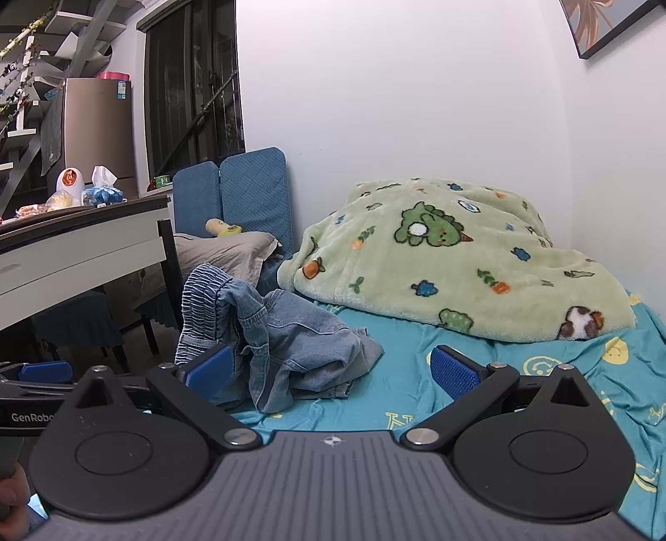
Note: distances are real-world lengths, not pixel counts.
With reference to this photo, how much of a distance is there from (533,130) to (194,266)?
140.2cm

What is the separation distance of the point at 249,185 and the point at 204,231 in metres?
0.305

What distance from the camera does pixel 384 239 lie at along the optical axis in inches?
29.54

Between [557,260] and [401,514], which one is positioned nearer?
[401,514]

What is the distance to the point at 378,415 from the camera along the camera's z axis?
37.8 cm

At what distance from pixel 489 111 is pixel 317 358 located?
1.149 metres

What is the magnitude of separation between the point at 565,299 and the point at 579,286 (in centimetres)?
6.6

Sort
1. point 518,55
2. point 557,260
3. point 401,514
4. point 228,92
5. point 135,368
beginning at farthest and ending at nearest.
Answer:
1. point 228,92
2. point 135,368
3. point 518,55
4. point 557,260
5. point 401,514

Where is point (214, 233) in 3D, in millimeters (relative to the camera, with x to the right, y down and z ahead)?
(-536, -171, 1308)

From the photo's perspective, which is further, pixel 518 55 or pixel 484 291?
pixel 518 55

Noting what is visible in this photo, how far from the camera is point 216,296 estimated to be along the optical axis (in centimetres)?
34.3

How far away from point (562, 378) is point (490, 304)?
0.540 metres

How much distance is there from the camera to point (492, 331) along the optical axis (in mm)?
526

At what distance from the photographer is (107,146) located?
55.97 inches

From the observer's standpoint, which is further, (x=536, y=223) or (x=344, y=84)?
(x=344, y=84)

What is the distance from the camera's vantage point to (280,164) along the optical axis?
50.45 inches

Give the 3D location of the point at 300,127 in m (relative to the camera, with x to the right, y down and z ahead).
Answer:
(-0.151, -0.638, 1.266)

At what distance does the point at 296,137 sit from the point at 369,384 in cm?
115.7

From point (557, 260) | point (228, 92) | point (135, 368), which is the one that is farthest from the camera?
point (228, 92)

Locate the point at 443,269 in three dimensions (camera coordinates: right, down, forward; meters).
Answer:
(0.235, -0.005, 0.649)

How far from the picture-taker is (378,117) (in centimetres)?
115.2

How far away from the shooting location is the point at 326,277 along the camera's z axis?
757 mm

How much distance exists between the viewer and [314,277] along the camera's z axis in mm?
770
